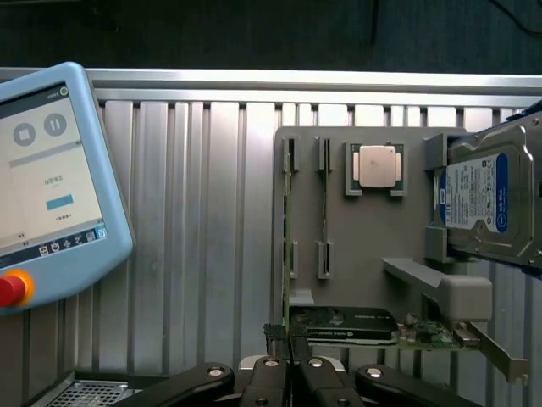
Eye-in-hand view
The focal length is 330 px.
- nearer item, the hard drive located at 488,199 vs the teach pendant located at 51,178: the hard drive
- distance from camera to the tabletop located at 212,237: 36.7 cm
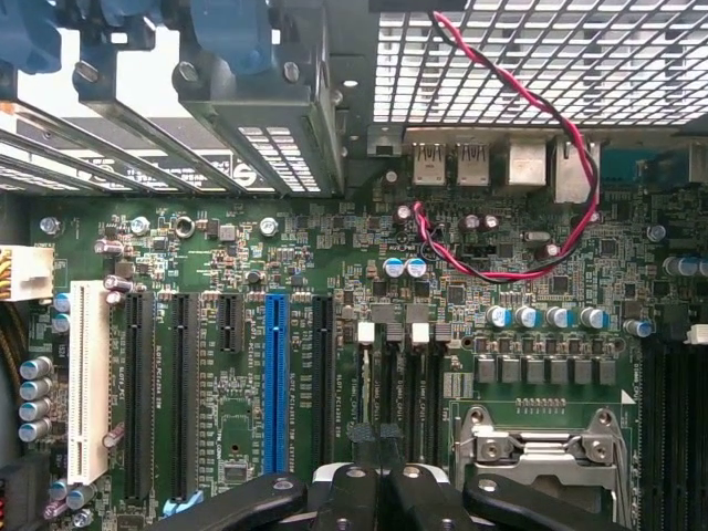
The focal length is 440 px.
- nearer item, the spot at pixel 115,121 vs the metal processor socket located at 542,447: the spot at pixel 115,121
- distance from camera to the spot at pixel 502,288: 19.2 cm
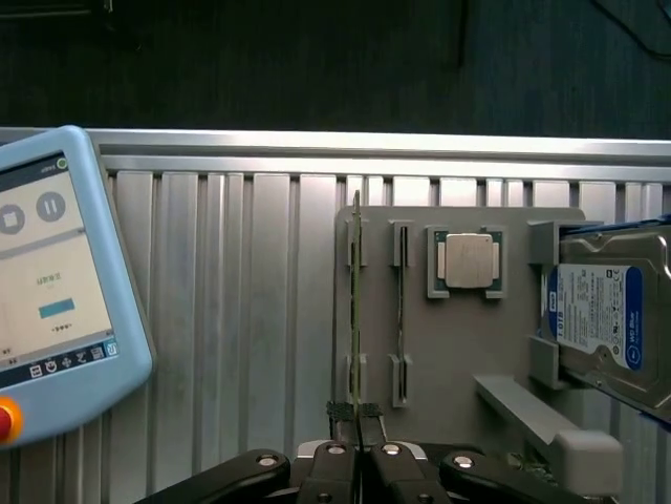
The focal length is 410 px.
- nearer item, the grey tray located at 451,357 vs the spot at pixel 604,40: the grey tray located at 451,357
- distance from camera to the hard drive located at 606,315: 25.3 cm
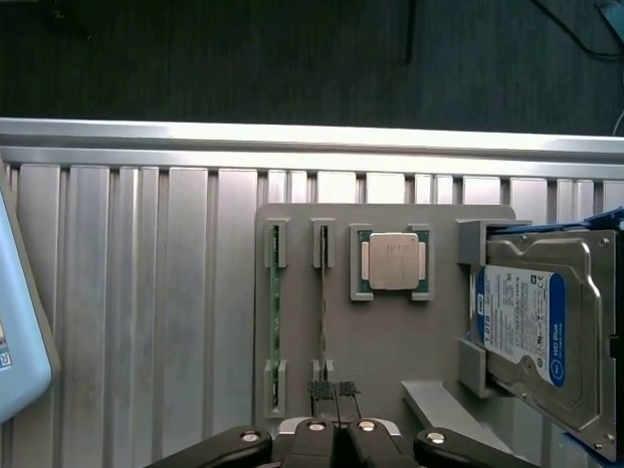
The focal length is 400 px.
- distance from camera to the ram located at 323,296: 30.7 cm
